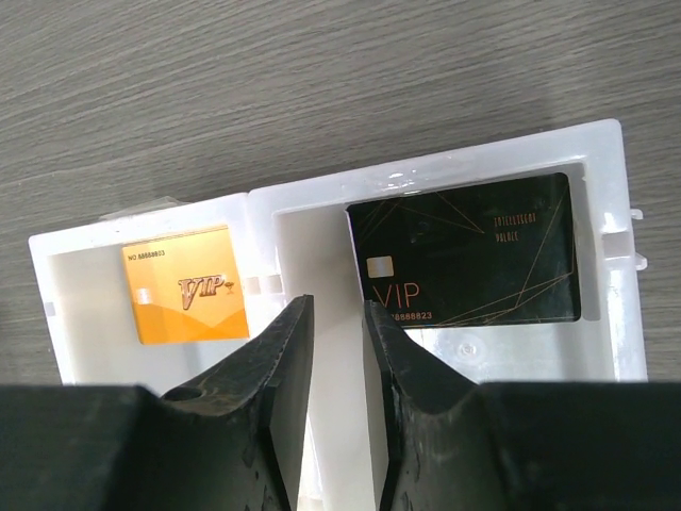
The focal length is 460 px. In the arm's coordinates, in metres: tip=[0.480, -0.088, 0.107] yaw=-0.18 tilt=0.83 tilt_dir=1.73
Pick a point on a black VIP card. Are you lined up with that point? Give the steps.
Black VIP card: at (464, 249)
Going straight down, the gripper lands at: (374, 285)
Gap right in the image ≈ 0.036 m
Gap up in the image ≈ 0.016 m
Image right, in the arm's axes = (cos(yaw), sin(yaw)) = (cos(-0.18), sin(-0.18)) = (0.984, -0.179)
Image up, in the arm's axes = (-sin(yaw), cos(yaw)) = (0.179, 0.984)
Move = gap right × image right + gap up × image up = 0.036 × (0.984, -0.179) + 0.016 × (0.179, 0.984) = (0.038, 0.009) m
Target = tip + move = (0.480, -0.088) + (0.038, 0.009) = (0.518, -0.079) m
Distance to move = √(0.038² + 0.009²) = 0.039 m
Lined up (within 0.02 m)? 0.039 ≥ 0.02, so no
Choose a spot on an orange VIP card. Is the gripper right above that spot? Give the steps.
Orange VIP card: at (179, 266)
Going straight down, the gripper lands at: (374, 285)
Gap right in the image ≈ -0.104 m
Gap up in the image ≈ 0.002 m
Image right, in the arm's axes = (cos(yaw), sin(yaw)) = (cos(-0.18), sin(-0.18)) = (0.984, -0.179)
Image up, in the arm's axes = (-sin(yaw), cos(yaw)) = (0.179, 0.984)
Move = gap right × image right + gap up × image up = -0.104 × (0.984, -0.179) + 0.002 × (0.179, 0.984) = (-0.102, 0.021) m
Target = tip + move = (0.480, -0.088) + (-0.102, 0.021) = (0.378, -0.067) m
Distance to move = √((-0.102)² + 0.021²) = 0.104 m
Lined up (within 0.02 m)? 0.104 ≥ 0.02, so no
